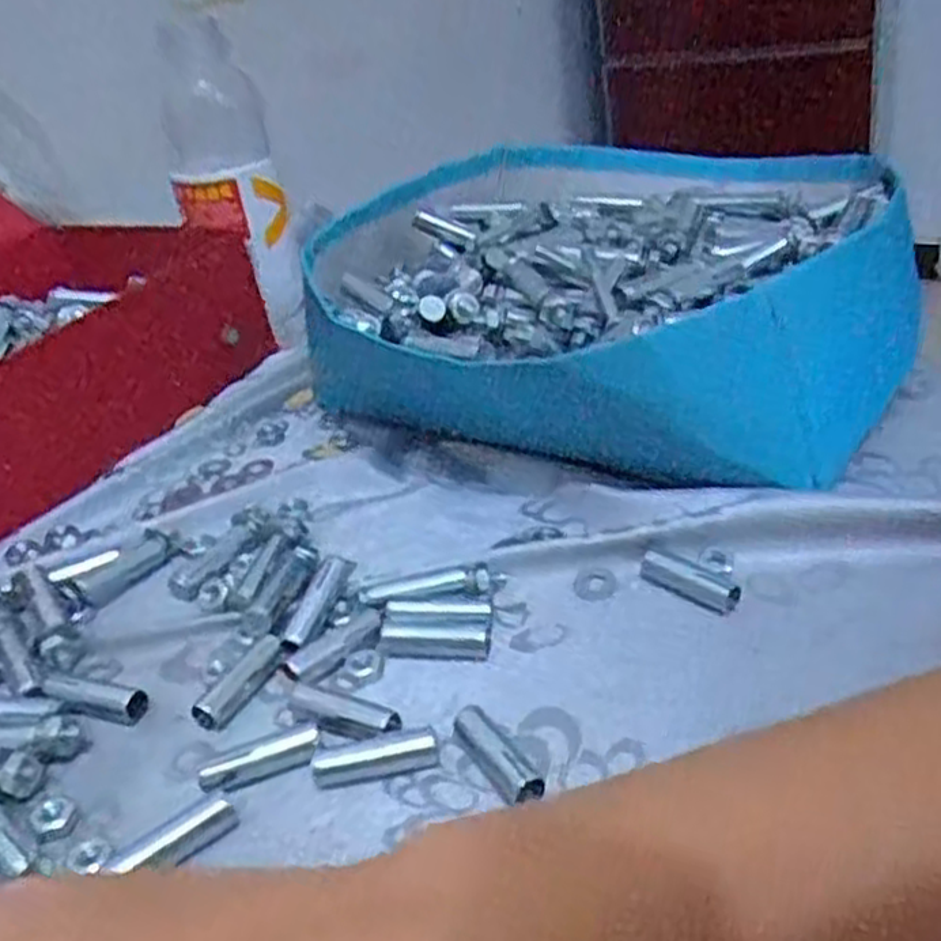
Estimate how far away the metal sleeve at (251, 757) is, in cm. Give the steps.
Edge pixels: (197, 781), (320, 737)
Real size ≈ 4.2 cm
Apparent size = sqrt((320 - 197)^2 + (781 - 737)^2) = 131 px
Focal length ≈ 980 px
Distance = focal length * real size / apparent size = 980 * 4.2 / 131 = 31.4 cm
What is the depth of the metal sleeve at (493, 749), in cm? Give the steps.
Edge pixels: (463, 708), (533, 800)
Real size ≈ 3.6 cm
Apparent size = sqrt((533 - 463)^2 + (800 - 708)^2) = 116 px
Distance = focal length * real size / apparent size = 980 * 3.6 / 116 = 30.4 cm
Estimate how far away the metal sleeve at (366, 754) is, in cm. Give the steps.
Edge pixels: (311, 771), (438, 745)
Real size ≈ 4.1 cm
Apparent size = sqrt((438 - 311)^2 + (771 - 745)^2) = 130 px
Distance = focal length * real size / apparent size = 980 * 4.1 / 130 = 30.9 cm
